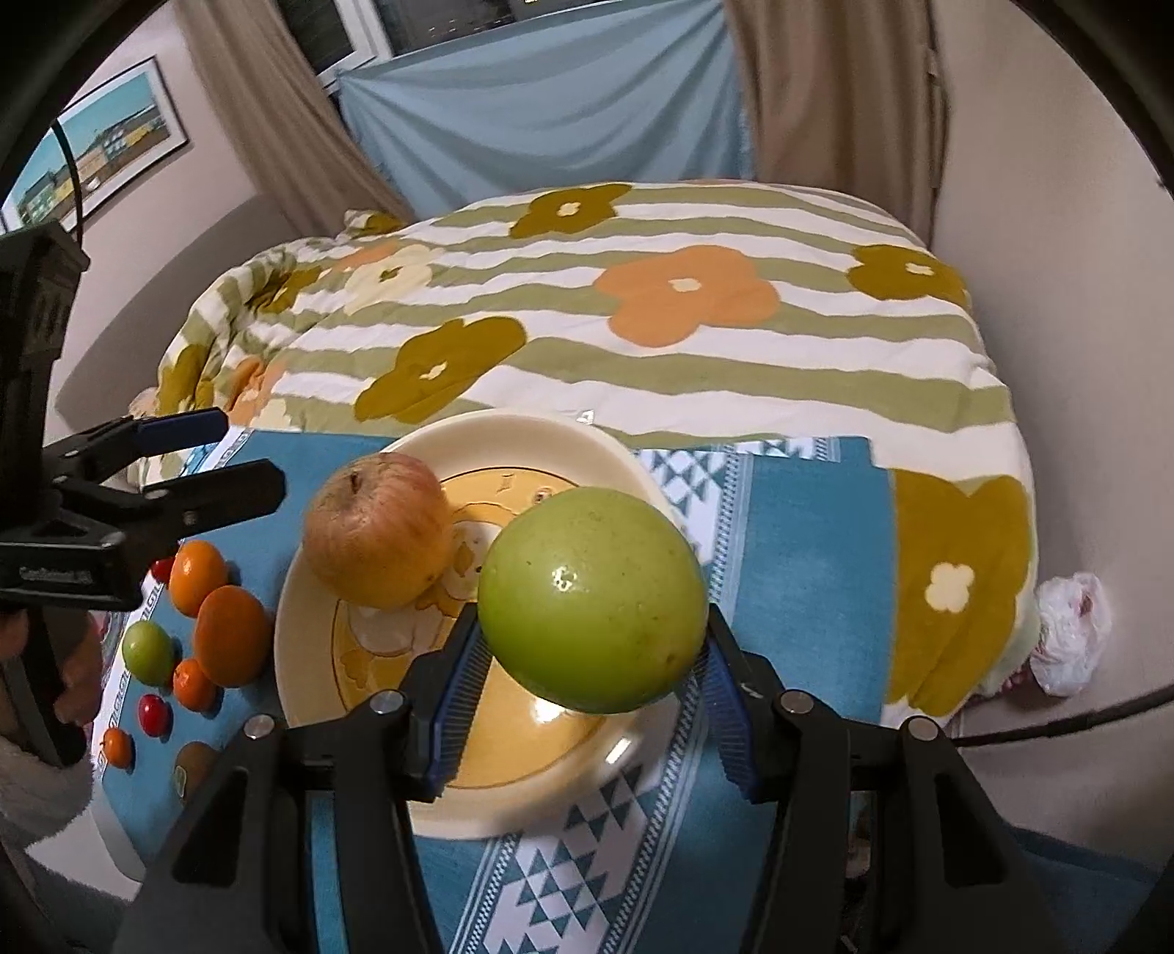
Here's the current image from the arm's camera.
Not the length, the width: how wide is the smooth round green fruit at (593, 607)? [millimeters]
roughly 49 mm
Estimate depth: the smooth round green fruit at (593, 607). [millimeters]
I'd say 86 mm.
